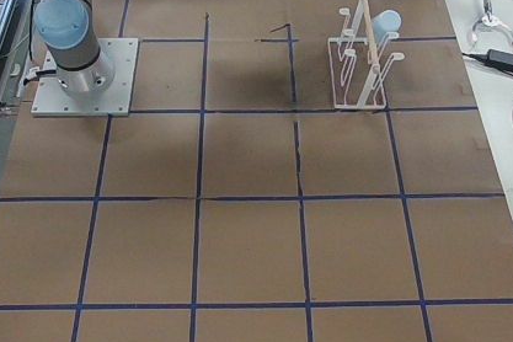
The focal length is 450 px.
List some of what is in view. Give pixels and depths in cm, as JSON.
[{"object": "black power adapter", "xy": [502, 58], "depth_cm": 132.8}]
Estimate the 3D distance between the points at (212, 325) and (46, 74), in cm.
78.3
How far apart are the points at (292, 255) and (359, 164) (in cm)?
28.1
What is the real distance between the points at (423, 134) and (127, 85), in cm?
78.0
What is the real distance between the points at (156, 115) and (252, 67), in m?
0.296
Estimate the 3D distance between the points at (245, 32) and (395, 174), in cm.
57.7
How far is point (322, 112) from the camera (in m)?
1.178
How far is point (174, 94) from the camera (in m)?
1.212
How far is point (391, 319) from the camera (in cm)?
93.0
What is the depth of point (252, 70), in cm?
125.2
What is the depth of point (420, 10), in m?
1.350
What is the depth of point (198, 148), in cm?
113.0
